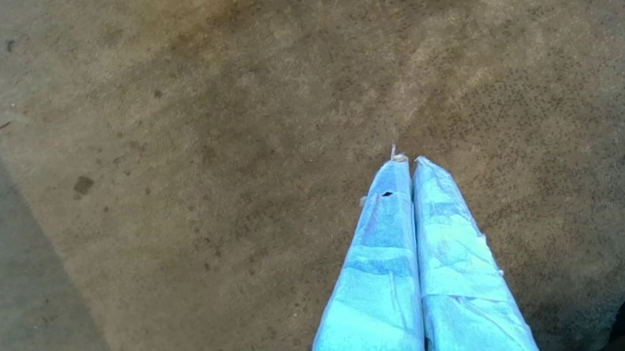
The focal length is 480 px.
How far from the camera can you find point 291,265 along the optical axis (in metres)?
0.56

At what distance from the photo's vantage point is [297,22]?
54.4 centimetres

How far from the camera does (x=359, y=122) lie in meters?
0.54

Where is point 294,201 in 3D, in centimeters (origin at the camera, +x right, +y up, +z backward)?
(-1.9, -3.1, -55.5)

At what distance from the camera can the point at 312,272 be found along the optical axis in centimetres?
55.7

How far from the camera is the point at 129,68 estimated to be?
0.57 metres

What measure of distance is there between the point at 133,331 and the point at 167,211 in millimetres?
153

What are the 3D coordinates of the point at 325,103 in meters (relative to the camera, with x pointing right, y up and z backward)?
(0.017, 0.082, -0.545)

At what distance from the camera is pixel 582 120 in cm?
51.4

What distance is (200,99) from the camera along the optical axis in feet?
1.84

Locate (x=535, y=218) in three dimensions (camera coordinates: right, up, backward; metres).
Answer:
(0.261, -0.050, -0.525)

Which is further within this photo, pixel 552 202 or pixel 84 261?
pixel 84 261

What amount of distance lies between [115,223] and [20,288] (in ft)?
0.47

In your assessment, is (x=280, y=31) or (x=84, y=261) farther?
(x=84, y=261)

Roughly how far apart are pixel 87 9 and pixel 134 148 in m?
0.16

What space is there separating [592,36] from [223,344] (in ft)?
1.84

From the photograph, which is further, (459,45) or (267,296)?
(267,296)

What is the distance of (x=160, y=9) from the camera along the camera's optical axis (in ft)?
1.84

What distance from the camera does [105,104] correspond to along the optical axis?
573 millimetres

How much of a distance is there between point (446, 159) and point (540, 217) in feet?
0.43

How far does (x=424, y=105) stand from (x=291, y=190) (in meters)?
0.18
